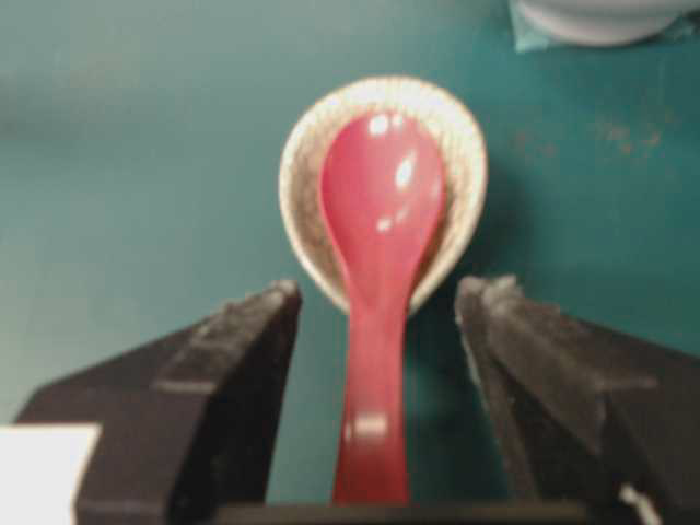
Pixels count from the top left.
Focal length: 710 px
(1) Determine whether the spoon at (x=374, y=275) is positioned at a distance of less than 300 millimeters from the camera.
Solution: Yes.
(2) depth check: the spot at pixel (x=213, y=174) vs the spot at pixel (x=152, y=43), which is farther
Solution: The spot at pixel (x=152, y=43).
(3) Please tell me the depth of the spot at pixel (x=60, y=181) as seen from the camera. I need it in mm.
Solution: 266 millimeters.
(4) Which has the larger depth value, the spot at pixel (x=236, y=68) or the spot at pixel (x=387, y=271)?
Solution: The spot at pixel (x=236, y=68).
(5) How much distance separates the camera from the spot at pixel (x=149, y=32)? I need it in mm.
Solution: 309 millimeters.
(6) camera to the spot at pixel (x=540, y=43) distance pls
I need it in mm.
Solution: 271 millimeters.
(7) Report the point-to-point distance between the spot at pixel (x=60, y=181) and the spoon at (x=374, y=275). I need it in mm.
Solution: 138 millimeters.
